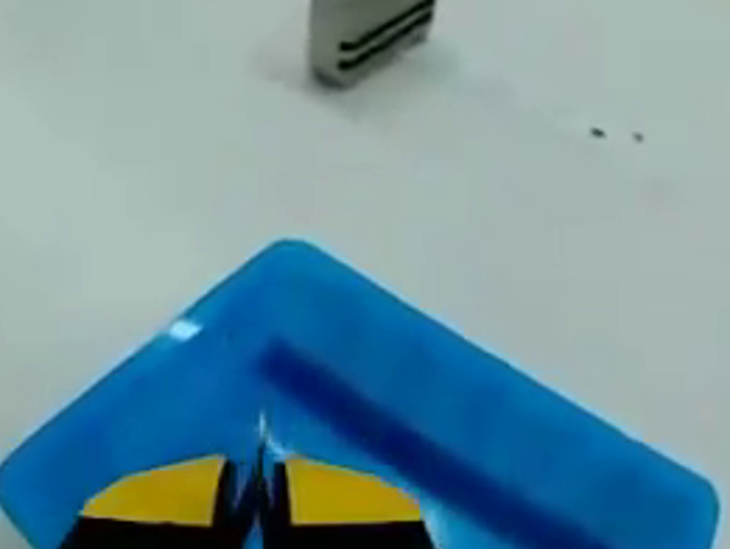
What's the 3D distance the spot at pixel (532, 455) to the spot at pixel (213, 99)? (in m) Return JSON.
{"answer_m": 0.263}
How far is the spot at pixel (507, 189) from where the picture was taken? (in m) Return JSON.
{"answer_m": 0.310}
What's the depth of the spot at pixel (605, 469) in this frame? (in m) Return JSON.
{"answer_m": 0.165}
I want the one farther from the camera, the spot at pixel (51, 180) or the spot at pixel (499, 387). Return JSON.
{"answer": "spot at pixel (51, 180)"}
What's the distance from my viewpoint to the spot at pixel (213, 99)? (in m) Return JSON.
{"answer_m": 0.330}
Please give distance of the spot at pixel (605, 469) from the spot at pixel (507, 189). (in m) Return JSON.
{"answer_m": 0.178}
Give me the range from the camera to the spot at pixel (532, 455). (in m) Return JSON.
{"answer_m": 0.178}
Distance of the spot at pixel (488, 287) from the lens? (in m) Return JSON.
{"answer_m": 0.263}
